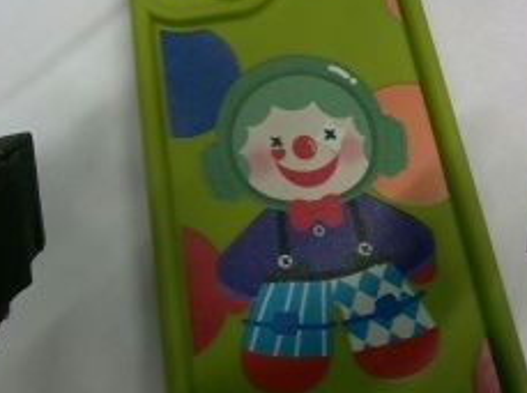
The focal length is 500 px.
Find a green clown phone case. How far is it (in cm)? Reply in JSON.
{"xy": [334, 311], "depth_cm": 10.8}
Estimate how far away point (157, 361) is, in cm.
11.7
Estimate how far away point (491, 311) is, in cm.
10.8
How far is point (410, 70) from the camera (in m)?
0.125
